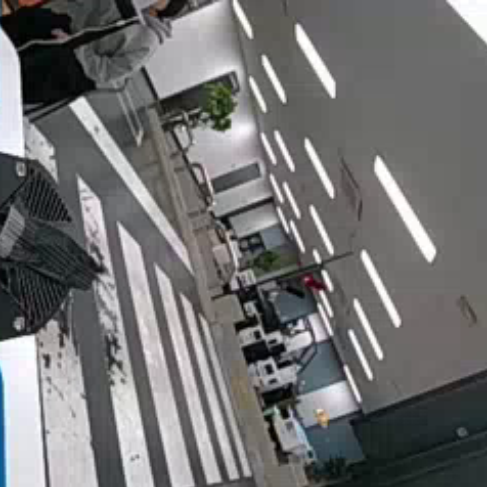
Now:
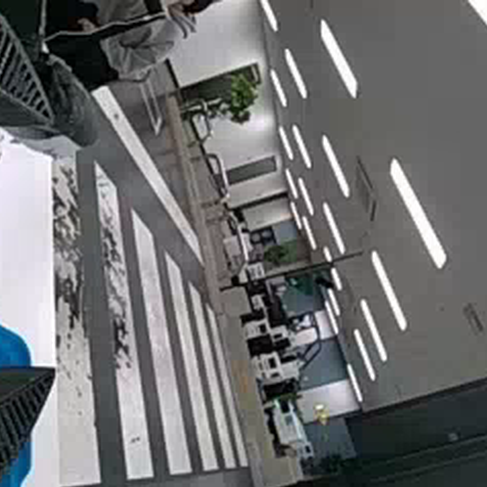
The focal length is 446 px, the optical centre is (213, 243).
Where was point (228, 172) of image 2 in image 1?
[212, 181]
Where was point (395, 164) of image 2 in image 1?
[379, 162]
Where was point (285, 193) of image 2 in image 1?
[271, 198]
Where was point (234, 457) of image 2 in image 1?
[237, 468]
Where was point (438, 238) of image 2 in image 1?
[427, 232]
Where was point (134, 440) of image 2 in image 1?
[133, 459]
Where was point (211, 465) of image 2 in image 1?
[214, 478]
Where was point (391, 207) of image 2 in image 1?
[378, 205]
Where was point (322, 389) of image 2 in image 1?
[320, 392]
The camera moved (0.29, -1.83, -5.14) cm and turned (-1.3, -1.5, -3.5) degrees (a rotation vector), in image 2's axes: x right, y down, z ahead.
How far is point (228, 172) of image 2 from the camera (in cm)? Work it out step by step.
Same point in image 1: (212, 181)
Lens distortion: small
With the camera's turn undone = (212, 181) rotated by (1.3, 1.5, 3.5) degrees = (228, 171)
Parallax in y = 171 - 172 = -1 px, too small to triangulate
Depth by eye ≈ 866.7 cm
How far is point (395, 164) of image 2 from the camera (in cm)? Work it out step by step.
Same point in image 1: (379, 162)
Lens distortion: small
With the camera's turn undone = (379, 162) rotated by (1.3, 1.5, 3.5) degrees = (398, 161)
Parallax in x = 398 - 395 = 3 px, too small to triangulate
Depth by eye ≈ 481.1 cm
